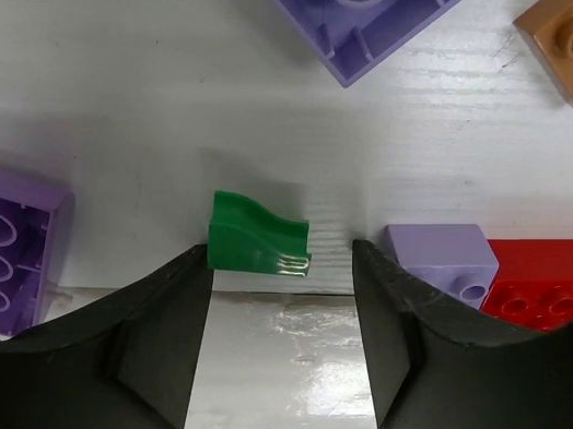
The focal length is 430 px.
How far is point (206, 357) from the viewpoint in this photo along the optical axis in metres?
0.191

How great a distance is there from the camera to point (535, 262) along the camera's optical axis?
14.0cm

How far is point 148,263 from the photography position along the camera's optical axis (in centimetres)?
15.4

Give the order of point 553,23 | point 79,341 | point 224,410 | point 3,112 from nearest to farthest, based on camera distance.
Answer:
point 79,341 < point 553,23 < point 3,112 < point 224,410

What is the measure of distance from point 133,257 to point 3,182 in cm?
5.3

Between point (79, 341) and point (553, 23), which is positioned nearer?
point (79, 341)

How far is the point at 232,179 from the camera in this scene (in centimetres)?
12.9

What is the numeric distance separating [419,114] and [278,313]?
9.6cm

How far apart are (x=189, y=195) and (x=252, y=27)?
0.182ft

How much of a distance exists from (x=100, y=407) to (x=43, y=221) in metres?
0.066

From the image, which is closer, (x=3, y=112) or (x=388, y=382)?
(x=388, y=382)

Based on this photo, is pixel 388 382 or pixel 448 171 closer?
pixel 388 382

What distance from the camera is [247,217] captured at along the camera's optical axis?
0.131m

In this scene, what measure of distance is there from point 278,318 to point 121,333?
0.100 m

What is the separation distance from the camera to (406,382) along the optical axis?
78 mm

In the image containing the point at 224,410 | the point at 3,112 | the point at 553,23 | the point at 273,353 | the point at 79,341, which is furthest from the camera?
the point at 224,410

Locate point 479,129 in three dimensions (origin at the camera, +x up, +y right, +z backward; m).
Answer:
(0.024, 0.054, -0.118)

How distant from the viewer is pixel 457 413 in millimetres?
59

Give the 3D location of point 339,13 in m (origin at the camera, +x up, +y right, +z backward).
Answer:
(0.044, 0.012, -0.092)

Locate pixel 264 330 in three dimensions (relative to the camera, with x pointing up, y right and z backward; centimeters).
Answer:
(-4.8, -0.9, -17.7)

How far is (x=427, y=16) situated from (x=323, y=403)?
0.631 feet

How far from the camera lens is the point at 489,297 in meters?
0.141

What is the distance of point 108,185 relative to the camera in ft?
0.430
